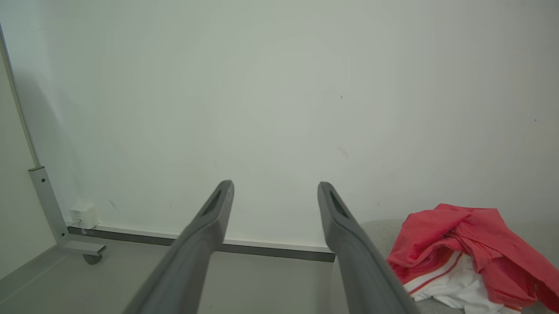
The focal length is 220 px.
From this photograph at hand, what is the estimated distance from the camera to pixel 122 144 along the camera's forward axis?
76.1 centimetres

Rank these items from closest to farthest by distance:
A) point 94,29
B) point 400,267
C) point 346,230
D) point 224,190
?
point 346,230 < point 224,190 < point 400,267 < point 94,29

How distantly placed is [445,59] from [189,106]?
73.6 cm

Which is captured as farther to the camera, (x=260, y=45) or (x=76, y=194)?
(x=76, y=194)

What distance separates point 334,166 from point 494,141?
0.449 meters

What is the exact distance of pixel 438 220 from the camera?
10.86 inches

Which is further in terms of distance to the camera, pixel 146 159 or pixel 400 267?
pixel 146 159

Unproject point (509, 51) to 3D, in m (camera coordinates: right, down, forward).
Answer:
(0.584, -0.271, 0.528)

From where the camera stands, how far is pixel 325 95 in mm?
627

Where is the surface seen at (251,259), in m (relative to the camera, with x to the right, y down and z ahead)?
(-0.108, 0.393, 0.785)

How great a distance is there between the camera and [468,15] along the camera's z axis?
0.525 meters

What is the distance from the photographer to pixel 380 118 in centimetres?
62.2

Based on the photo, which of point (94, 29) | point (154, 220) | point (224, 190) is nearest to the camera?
point (224, 190)

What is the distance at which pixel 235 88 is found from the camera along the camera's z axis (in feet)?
2.162

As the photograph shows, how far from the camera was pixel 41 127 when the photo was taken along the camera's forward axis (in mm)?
792

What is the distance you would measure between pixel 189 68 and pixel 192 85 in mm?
50

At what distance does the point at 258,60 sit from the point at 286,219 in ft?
1.703

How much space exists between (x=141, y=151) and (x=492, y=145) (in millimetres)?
1110

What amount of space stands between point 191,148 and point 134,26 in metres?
0.395

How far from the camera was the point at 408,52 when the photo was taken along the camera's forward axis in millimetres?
569

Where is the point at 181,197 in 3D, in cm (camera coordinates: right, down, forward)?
(-36.8, 15.2, 78.7)

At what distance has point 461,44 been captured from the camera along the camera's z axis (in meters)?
0.544
